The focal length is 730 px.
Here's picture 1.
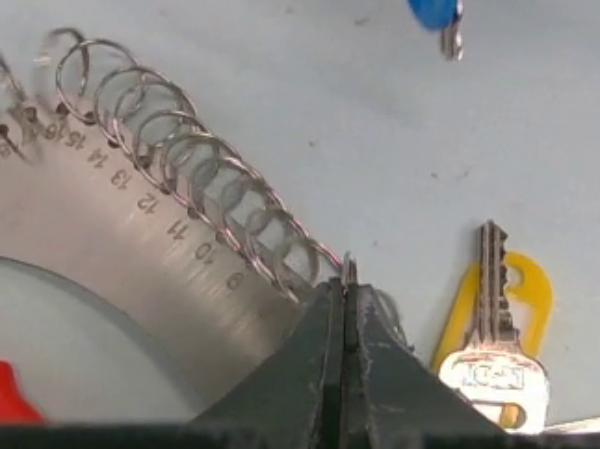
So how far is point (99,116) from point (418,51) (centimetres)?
8.9
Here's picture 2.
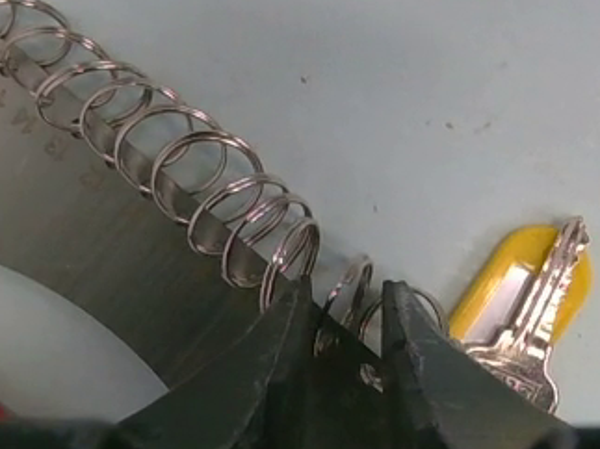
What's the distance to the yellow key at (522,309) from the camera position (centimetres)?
15.7
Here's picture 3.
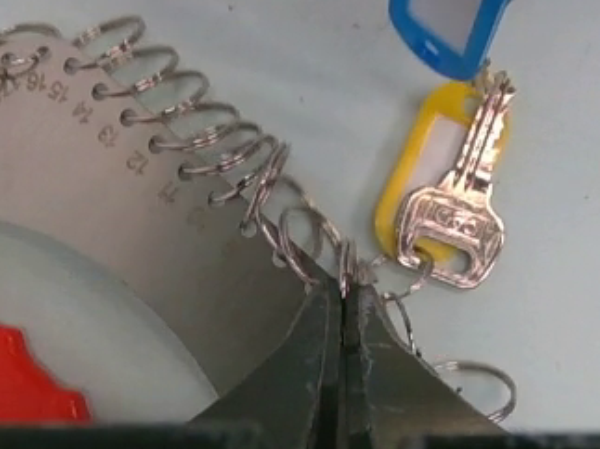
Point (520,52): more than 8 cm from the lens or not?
Yes
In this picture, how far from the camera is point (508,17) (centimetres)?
18.3
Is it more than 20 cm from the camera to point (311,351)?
No
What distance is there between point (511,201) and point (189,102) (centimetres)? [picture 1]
9.0
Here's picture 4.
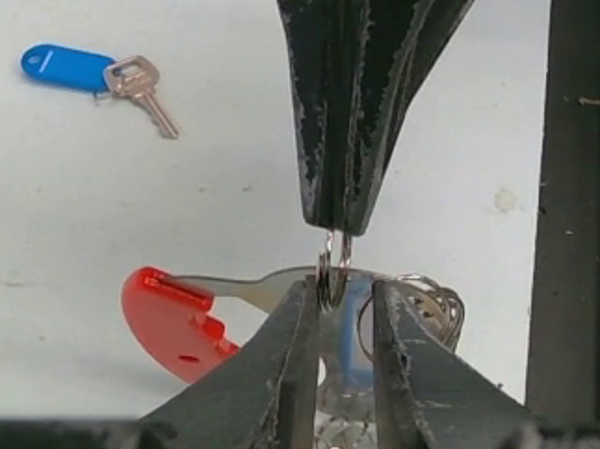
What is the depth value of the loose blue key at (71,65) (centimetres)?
36.3
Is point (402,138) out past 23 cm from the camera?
Yes
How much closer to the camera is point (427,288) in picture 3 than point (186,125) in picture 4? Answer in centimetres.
18.1
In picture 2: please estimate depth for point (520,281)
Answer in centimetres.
15.7
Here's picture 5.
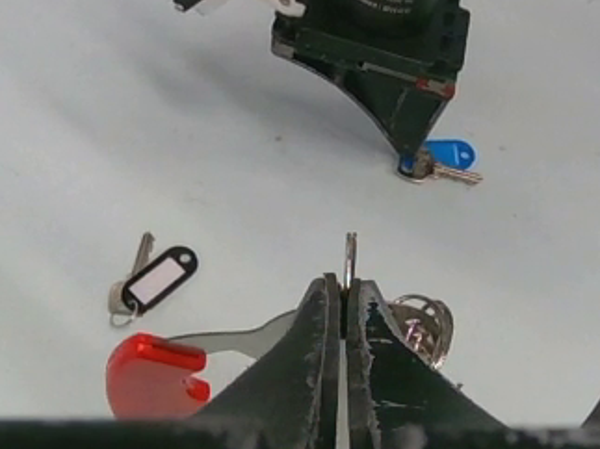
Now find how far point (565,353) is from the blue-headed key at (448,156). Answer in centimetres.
14.0
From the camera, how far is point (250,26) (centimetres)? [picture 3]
19.0
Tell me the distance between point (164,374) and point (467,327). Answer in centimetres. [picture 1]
7.4
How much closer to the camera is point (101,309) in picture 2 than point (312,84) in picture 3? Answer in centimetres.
2.5
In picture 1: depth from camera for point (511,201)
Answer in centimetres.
18.6
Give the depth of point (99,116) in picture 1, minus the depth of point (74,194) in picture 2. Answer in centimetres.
3.8
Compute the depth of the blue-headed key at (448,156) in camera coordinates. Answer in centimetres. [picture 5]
45.3
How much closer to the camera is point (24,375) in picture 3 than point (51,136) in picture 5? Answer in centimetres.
29.7
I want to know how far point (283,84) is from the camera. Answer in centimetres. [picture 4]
36.5
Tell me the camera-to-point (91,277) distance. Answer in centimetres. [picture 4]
31.9
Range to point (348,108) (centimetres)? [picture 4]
12.3
